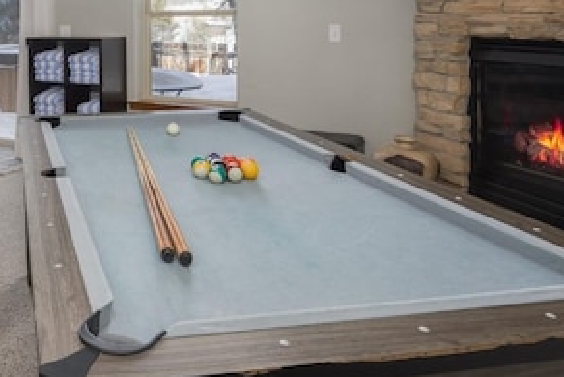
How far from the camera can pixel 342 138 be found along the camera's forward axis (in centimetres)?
399

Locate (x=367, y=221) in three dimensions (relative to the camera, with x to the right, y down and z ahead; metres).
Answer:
(0.20, 0.07, 1.63)

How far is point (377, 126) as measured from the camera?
412cm

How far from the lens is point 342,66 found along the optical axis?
4.14 metres

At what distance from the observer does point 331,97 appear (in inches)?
166

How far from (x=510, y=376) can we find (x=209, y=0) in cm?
399

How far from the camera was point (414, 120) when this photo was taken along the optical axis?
399cm

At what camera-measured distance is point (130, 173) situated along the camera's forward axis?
81.5 inches

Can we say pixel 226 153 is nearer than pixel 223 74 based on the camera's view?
Yes

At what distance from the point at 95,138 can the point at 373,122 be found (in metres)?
2.03

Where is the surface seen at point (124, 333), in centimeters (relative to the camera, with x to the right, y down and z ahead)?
(-25, 22, 97)

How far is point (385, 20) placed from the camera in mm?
3955

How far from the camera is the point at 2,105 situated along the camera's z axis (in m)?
5.79

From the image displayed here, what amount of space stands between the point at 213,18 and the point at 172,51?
452 millimetres

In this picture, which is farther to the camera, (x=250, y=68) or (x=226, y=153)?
(x=250, y=68)

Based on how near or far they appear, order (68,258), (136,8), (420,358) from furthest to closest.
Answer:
(136,8) > (68,258) > (420,358)

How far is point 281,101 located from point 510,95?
59.1 inches

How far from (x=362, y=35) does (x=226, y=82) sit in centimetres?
110

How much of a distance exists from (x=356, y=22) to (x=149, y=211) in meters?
2.80

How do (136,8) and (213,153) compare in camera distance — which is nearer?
(213,153)

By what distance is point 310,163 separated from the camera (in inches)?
88.5

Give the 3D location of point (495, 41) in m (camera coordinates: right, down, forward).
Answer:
(1.07, -0.77, 3.38)

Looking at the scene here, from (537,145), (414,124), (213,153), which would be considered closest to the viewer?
(213,153)
